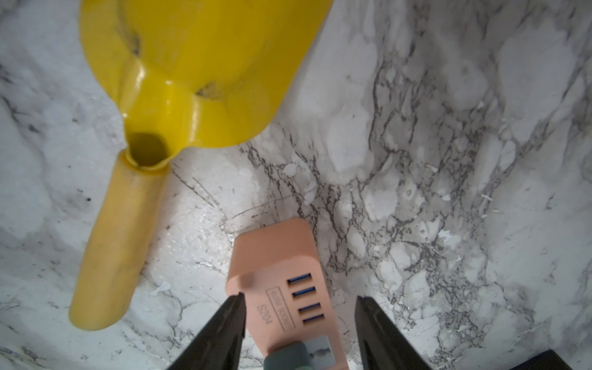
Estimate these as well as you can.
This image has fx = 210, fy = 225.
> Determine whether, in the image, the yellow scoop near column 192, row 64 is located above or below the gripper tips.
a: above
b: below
a
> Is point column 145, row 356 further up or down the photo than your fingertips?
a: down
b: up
a
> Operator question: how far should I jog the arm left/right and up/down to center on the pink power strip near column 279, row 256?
1.0 cm left and 1.4 cm up
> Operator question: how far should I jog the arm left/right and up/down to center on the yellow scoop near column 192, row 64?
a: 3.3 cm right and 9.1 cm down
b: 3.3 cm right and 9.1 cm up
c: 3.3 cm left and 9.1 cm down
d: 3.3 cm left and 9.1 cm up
d
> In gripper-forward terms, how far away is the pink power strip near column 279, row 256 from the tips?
1.5 cm
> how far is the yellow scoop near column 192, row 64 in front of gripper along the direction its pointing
1.2 cm
